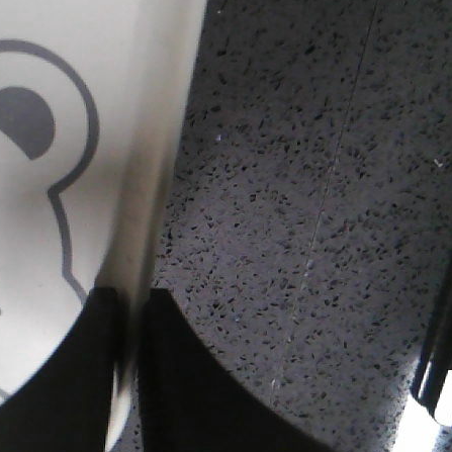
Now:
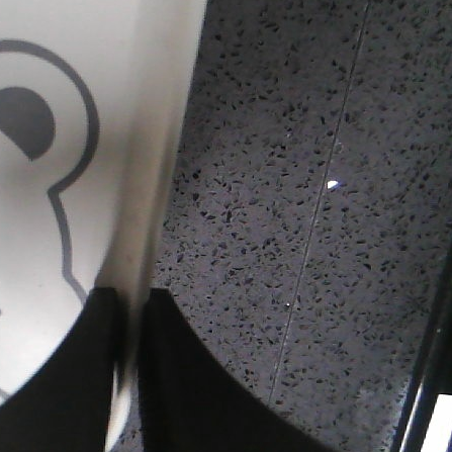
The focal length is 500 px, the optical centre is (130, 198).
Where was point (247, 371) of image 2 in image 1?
[335, 36]
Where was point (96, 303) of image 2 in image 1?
on the gripper
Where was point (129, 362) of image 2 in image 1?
on the gripper
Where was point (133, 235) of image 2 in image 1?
moved
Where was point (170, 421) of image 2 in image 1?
on the gripper
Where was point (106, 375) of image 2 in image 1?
on the gripper
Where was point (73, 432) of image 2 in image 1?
on the gripper
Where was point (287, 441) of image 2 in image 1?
on the gripper
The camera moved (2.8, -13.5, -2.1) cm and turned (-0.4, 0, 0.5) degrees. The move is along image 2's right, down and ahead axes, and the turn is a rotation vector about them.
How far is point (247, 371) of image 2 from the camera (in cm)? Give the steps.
Same point in image 1: (335, 36)
Lens distortion: small
Corrected for the turn = (335, 36) rotated by (0.4, 0, -0.5) degrees = (334, 30)
Parallax in y = 30 − 371 = -341 px
Pixels from centre = 30 − 198 = -168 px
Depth = (focal length × move down − pixels from centre × move ahead) / parallax = (500 × (-13.5) − (-168) × (-2.1)) / (-341) = (-6750 − 352.8) / (-341) = -7102.8 / (-341) = 20.8 cm
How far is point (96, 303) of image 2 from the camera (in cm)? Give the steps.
Same point in image 1: it moves with the camera, so can't triangulate
Estimated depth ≈ 10.5 cm
